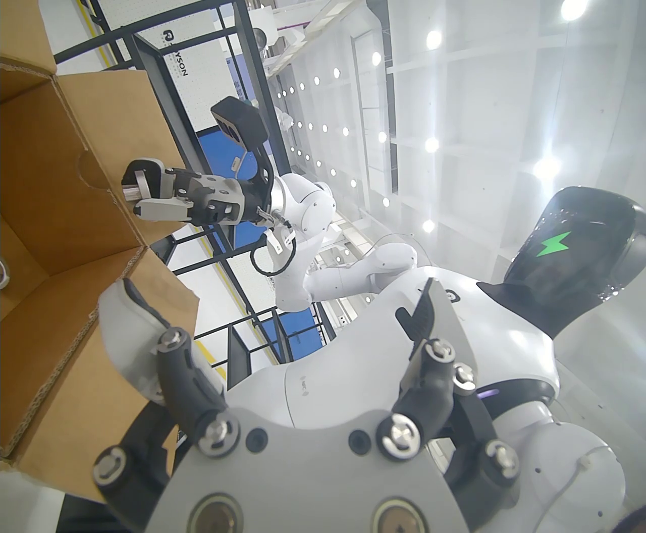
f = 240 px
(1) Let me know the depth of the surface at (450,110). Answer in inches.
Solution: I'd estimate 143.8 in.
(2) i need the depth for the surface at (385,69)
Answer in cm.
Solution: Its depth is about 434.0 cm.
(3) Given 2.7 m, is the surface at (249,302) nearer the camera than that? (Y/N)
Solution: N
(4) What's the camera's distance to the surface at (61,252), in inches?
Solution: Somewhere near 12.8 in.
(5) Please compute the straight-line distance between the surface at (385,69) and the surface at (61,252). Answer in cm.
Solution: Roughly 577.5 cm.
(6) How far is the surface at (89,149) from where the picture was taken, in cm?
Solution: That's 28.6 cm.
